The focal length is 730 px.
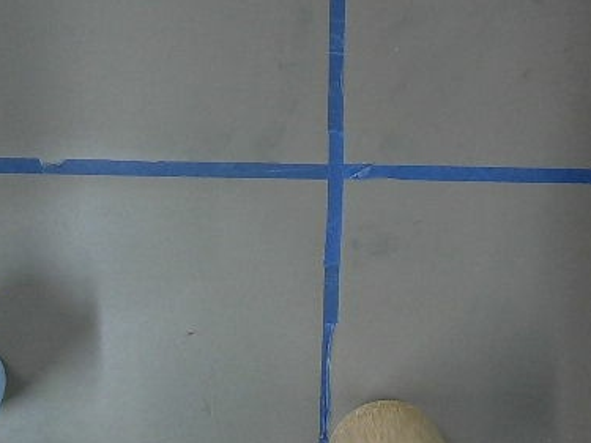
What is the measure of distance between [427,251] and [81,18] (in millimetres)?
270

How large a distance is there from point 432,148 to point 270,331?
0.163 m

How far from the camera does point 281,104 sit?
476 mm

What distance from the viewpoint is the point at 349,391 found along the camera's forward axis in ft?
1.635

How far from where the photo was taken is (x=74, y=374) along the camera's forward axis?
50.0cm

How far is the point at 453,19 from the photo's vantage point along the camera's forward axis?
46.7 centimetres

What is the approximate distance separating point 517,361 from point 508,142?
0.490 feet

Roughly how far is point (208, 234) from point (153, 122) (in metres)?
0.081

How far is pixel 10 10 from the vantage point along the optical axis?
18.51 inches

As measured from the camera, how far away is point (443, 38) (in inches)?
18.46

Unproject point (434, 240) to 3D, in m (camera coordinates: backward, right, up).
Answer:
(-0.486, 0.093, -0.013)

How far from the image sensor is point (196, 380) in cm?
49.9

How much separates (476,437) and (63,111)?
35.1cm

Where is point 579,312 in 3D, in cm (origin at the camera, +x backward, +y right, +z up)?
(-49.1, 19.3, -6.2)

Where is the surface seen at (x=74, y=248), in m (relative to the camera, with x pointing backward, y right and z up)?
(-0.489, -0.143, -0.017)

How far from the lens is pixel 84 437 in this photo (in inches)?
19.88

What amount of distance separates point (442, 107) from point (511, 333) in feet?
0.524

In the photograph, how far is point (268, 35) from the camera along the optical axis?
0.470m
